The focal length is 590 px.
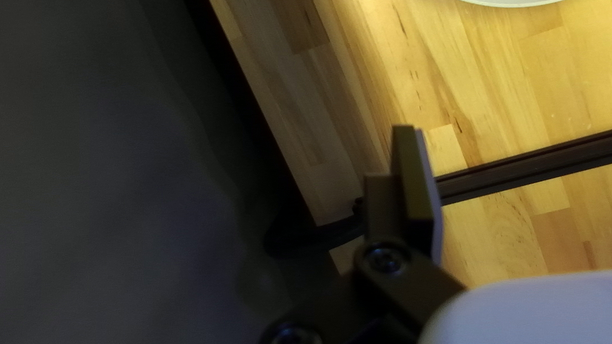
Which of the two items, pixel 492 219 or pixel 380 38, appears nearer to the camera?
pixel 380 38

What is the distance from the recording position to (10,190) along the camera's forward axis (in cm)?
40.7

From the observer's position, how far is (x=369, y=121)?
0.50 meters

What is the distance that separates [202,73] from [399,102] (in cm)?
26.5

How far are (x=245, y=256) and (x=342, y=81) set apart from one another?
0.771ft

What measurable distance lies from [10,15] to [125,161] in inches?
5.55

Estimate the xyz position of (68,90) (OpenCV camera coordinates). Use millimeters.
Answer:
(-187, -65, 478)

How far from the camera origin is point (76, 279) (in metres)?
0.43

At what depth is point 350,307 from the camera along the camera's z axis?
0.10 meters

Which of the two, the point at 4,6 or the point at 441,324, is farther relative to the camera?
the point at 4,6

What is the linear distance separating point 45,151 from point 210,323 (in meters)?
0.21

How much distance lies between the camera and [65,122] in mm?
465

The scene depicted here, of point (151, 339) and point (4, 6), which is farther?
point (151, 339)

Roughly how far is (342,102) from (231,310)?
0.774 feet

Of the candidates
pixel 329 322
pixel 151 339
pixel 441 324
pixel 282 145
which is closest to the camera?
pixel 441 324

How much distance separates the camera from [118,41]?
54.7 cm

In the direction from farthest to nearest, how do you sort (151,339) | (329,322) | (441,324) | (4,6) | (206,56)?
(206,56) > (151,339) > (4,6) > (329,322) > (441,324)

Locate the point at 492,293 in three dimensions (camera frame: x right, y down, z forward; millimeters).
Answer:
(24, 16, 76)

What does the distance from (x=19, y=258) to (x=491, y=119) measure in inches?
14.12

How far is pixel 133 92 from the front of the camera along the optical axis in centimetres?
54.6

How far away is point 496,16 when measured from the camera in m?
0.44

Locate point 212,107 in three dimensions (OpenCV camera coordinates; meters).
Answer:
(-0.102, -0.071, 0.657)

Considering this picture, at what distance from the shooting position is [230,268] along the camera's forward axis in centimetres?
60.2
